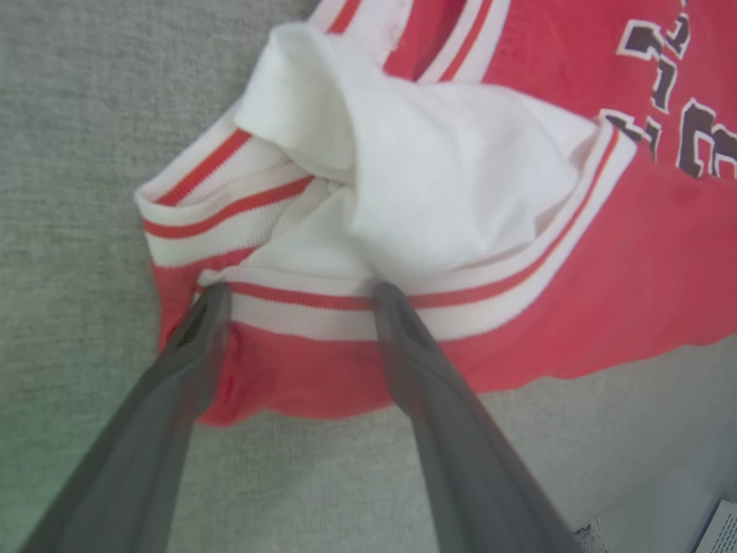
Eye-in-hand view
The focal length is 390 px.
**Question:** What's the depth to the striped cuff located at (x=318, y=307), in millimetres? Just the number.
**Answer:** 104

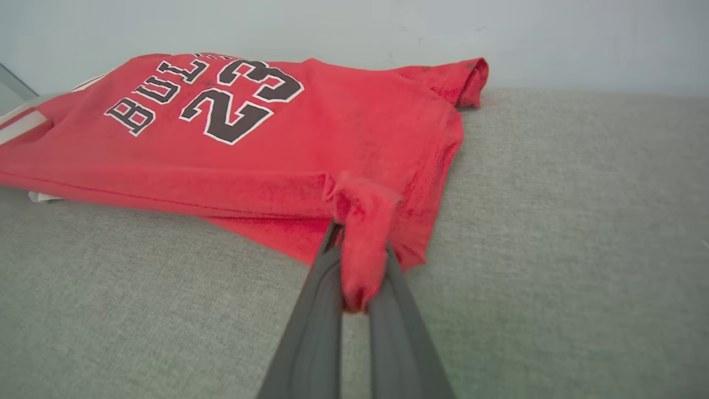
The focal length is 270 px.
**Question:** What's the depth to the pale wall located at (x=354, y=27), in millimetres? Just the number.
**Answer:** 345

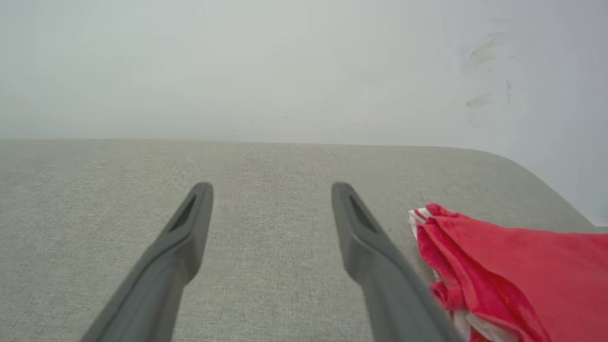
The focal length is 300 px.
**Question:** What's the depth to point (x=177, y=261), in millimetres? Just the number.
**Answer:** 74

